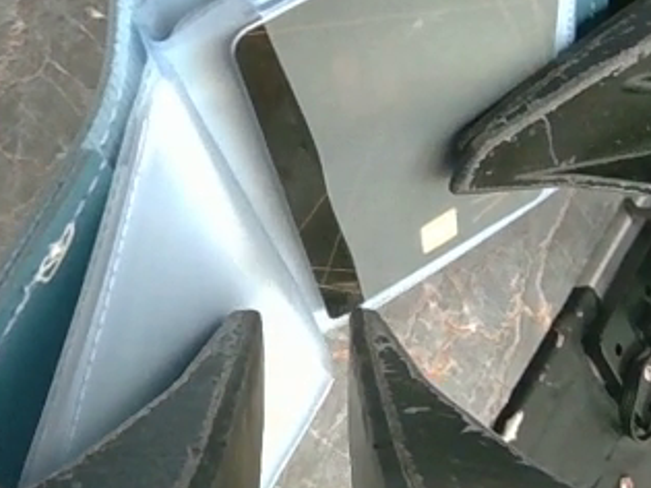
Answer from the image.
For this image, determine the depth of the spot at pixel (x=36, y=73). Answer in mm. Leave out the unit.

254

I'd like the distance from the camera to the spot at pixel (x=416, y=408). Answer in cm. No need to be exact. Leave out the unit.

10

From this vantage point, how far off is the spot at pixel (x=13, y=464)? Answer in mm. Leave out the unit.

101

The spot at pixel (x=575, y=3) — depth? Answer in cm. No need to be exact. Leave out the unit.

15

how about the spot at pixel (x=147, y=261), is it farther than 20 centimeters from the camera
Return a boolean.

False

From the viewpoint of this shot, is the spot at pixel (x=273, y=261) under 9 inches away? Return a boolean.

True

